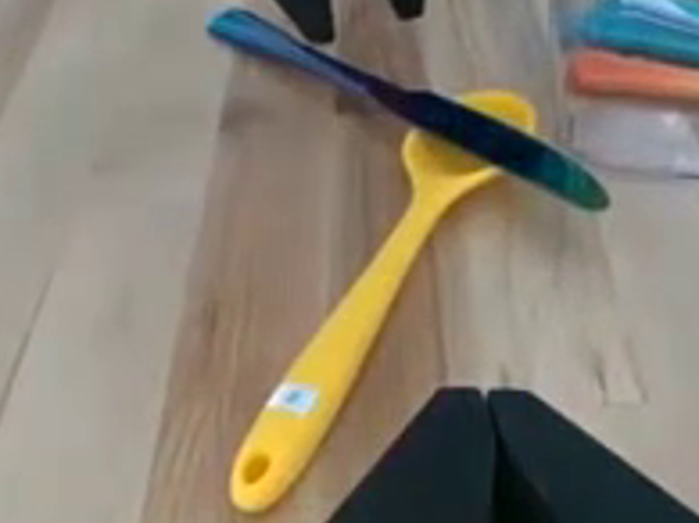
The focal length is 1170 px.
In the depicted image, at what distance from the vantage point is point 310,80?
47.1 centimetres

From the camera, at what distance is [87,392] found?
32.8cm

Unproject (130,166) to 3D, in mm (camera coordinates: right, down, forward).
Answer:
(-78, -34, 423)

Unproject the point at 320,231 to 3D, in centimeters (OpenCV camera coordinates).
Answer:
(-0.9, -1.0, 38.6)

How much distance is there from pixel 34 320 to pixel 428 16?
24.3cm

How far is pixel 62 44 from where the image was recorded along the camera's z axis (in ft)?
1.670

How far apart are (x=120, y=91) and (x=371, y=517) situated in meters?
0.415

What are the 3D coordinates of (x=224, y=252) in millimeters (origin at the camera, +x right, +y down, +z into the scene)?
(-40, -3, 379)

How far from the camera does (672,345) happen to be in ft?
1.088

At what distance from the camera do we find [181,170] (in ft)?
1.383

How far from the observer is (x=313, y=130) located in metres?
0.439

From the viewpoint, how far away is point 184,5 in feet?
1.757

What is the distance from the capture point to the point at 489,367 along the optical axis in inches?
12.93

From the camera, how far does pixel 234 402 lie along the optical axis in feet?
1.058
